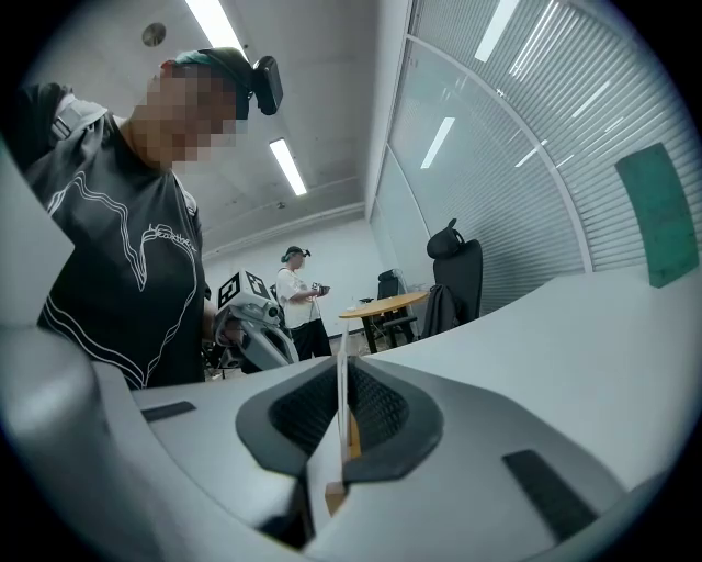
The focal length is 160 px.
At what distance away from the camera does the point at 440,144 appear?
847 mm

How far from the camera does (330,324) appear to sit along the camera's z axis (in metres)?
3.661

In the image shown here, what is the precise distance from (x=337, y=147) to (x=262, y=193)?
1989 millimetres

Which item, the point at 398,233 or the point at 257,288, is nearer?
the point at 257,288

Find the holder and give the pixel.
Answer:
(347, 435)

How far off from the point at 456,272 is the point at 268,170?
3659 millimetres

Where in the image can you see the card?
(340,362)

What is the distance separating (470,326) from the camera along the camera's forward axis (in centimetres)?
39.4

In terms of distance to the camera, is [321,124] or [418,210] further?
[321,124]

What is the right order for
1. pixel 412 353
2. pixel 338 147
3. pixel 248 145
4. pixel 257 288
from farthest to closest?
pixel 338 147
pixel 248 145
pixel 412 353
pixel 257 288

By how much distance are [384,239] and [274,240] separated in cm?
267.7

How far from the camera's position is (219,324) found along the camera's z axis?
0.202 meters

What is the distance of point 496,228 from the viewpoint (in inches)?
27.07

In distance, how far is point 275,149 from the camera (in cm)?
166.3

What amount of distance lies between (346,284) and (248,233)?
2799 mm

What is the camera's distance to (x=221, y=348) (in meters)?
0.213

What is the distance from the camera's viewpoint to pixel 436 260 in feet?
3.532

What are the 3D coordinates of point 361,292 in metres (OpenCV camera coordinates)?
(0.253, 0.334, 3.659)

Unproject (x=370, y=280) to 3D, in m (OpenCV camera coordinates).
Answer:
(0.448, 0.065, 3.660)
